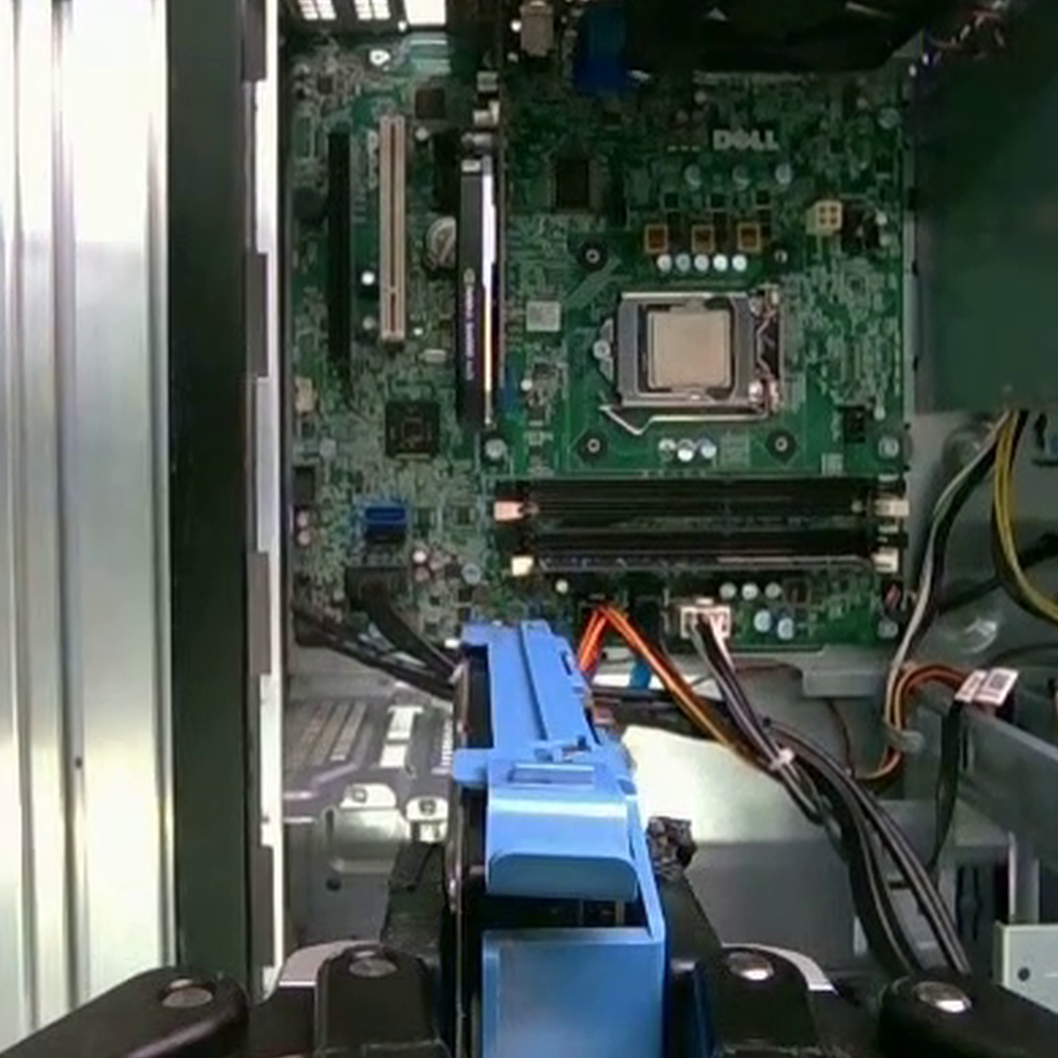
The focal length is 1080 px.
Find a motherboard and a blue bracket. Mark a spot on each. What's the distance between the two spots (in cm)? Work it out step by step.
Motherboard: at (598, 321), depth ≈ 42.4 cm
Blue bracket: at (573, 999), depth ≈ 12.1 cm
Difference in the image plane ≈ 12.4 cm
Depth difference = 42.4 - 12.1 = 30.3 cm
Distance = √(difference in the image plane² + depth difference²) = √(12.4² + 30.3²) = 32.7 cm
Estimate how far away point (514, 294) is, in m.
0.424
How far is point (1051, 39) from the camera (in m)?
0.331
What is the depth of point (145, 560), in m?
0.442
